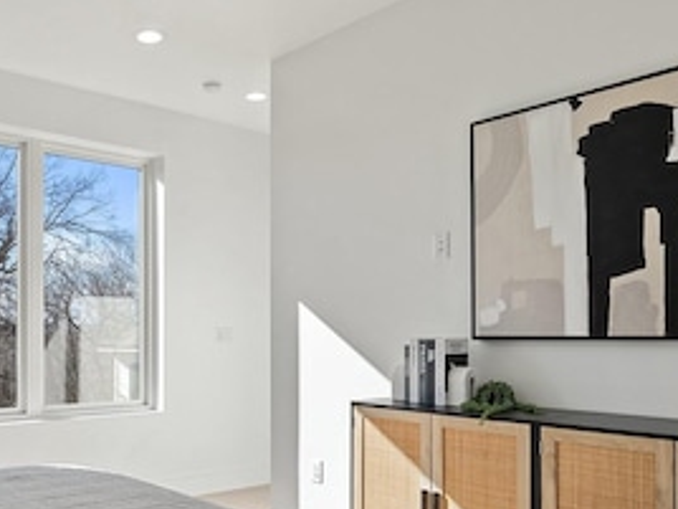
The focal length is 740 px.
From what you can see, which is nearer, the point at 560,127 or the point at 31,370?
the point at 560,127

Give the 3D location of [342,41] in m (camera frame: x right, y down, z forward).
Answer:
(-0.02, -1.05, 3.98)

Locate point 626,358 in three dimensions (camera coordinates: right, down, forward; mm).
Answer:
(994, 391, 2875)

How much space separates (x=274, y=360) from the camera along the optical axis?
4.18 m

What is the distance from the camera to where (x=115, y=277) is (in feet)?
15.9

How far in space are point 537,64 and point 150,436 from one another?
3.16 m

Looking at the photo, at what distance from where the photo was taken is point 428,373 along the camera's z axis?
3160 mm

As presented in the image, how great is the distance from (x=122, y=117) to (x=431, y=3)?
215cm

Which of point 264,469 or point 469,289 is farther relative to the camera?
point 264,469

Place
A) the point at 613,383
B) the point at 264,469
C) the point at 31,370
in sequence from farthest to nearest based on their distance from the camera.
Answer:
1. the point at 264,469
2. the point at 31,370
3. the point at 613,383

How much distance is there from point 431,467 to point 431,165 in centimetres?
140

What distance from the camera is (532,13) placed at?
330 cm

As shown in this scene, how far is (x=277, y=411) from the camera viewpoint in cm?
409

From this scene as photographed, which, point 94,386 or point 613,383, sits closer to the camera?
point 613,383

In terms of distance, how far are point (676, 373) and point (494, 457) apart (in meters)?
0.66

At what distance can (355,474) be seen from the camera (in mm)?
3114

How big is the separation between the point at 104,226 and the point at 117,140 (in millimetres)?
567

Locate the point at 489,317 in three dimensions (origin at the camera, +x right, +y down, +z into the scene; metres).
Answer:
(0.60, 0.28, 3.25)

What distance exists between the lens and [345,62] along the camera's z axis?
3.96 metres

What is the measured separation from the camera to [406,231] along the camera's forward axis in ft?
11.9

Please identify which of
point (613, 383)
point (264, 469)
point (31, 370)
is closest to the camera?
point (613, 383)

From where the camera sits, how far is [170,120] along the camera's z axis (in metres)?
5.10

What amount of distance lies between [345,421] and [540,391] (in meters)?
1.07
